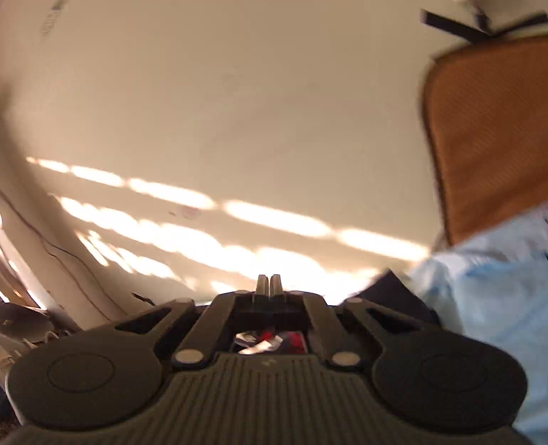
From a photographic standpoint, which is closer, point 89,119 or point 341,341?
point 341,341

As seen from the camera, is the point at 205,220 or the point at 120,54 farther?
the point at 205,220

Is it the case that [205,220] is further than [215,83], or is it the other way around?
[205,220]

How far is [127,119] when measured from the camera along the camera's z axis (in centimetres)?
22.6

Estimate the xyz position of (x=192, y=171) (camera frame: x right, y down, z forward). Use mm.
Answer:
(-80, -50, 249)

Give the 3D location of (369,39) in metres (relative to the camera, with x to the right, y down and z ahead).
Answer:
(0.068, -0.129, 0.145)

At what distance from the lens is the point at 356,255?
0.258 m

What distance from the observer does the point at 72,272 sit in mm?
498

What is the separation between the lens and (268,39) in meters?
0.161

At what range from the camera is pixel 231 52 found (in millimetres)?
172

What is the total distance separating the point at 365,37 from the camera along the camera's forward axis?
0.476ft

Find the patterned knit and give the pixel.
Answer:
(270,341)

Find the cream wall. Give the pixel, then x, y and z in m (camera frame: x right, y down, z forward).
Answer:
(238, 114), at (-0.029, -0.089, 0.203)

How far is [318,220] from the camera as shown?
24.6cm

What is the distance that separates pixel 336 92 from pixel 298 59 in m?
0.037

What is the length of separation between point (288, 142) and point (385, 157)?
8.0cm

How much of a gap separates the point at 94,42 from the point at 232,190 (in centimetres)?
22.6

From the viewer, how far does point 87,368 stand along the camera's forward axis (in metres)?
0.045

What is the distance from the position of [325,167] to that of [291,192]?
39 mm
